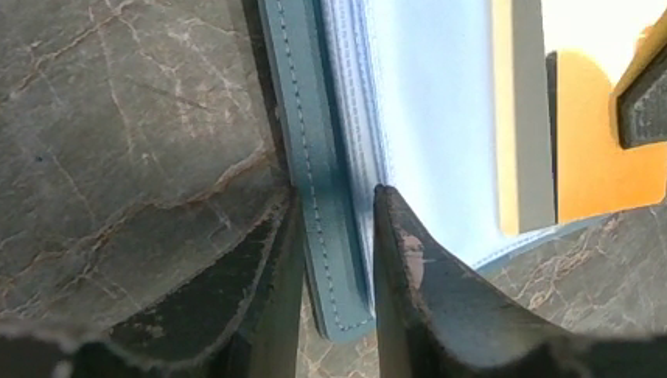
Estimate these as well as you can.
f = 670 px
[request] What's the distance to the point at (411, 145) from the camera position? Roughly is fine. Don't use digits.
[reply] Sixteen centimetres.
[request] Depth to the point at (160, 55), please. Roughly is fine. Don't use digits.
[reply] Thirteen centimetres.
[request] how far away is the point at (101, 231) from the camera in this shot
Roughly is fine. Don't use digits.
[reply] Thirteen centimetres.
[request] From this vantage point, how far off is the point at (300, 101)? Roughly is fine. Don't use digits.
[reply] Fifteen centimetres.
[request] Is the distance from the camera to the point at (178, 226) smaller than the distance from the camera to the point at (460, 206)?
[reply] Yes.
